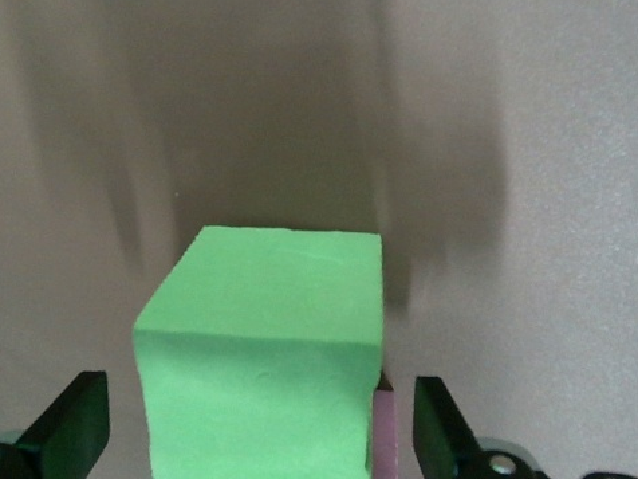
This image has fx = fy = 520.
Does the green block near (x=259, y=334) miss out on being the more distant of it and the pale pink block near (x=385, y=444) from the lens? yes
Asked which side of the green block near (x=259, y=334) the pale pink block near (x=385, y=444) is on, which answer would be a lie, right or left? left
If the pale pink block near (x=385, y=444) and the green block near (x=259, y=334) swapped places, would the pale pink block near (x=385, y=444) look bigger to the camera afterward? yes
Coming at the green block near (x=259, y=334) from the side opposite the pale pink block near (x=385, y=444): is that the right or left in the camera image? left
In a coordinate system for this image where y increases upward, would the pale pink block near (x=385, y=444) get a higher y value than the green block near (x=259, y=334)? no
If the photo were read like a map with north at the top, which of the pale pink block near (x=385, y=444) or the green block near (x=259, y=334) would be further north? the green block
